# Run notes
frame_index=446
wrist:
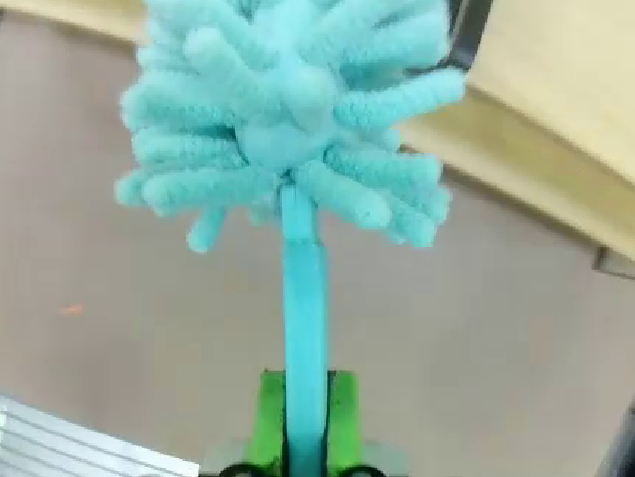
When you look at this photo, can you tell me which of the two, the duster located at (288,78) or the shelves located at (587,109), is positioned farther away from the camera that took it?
That would be the shelves.
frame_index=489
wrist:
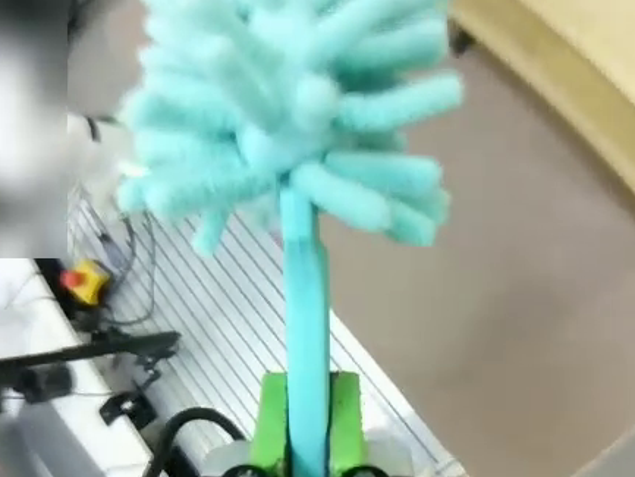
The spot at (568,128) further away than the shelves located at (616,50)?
Yes
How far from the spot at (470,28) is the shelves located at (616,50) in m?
Around 0.250 m, point to point.
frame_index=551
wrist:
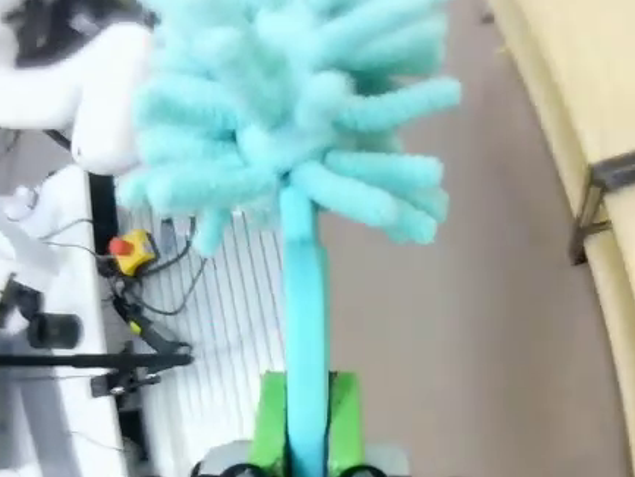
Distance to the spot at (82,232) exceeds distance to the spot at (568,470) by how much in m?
Roughly 0.500 m.
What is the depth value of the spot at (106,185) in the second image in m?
Maybe 1.034 m.
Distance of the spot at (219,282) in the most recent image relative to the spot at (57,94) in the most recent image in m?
Best guess: 0.495 m.
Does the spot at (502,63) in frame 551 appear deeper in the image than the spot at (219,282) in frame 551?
No
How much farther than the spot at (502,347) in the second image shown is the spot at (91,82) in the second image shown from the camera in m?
Close to 1.538 m.
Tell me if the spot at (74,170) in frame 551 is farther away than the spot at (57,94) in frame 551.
Yes
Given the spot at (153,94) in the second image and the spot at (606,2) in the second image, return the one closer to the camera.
That's the spot at (153,94) in the second image.
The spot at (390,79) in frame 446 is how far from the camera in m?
That's 0.116 m.
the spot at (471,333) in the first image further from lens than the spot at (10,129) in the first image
Yes
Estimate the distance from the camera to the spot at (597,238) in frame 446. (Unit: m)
About 0.456 m.
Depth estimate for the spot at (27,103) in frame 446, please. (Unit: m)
The spot at (27,103) in frame 446 sits about 0.517 m away.
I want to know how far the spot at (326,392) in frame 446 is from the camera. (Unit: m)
The camera is 0.121 m from the spot at (326,392) in frame 446.
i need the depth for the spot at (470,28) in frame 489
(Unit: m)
0.570 m from the camera.
